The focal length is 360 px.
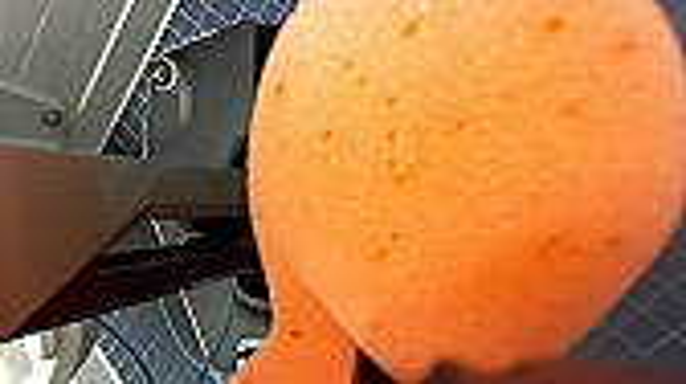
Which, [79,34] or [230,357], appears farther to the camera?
[79,34]

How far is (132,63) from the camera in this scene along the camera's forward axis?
3.287 ft

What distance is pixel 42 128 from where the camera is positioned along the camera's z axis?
93.8cm

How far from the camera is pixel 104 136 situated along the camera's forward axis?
1057mm

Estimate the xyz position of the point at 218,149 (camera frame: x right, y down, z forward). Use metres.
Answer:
(-0.171, -0.069, 0.531)

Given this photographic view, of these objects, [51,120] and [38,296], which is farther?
[51,120]

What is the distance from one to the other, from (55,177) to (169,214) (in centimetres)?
5.7

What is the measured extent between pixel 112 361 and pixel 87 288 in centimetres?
100.4

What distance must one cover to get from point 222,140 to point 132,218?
37.7 centimetres

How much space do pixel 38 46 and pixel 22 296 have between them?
106.9cm

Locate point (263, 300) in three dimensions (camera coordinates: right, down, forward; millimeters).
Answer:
(-89, 133, 453)

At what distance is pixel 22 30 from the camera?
2.793 feet

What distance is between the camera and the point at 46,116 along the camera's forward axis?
0.936 m

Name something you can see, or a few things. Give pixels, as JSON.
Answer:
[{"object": "blue tiled floor", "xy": [643, 316]}]

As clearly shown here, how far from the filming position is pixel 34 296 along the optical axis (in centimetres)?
13.6

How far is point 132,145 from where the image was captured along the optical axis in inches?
40.18

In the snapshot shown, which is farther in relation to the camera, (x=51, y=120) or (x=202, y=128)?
(x=51, y=120)

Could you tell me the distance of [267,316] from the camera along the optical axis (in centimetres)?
46.8
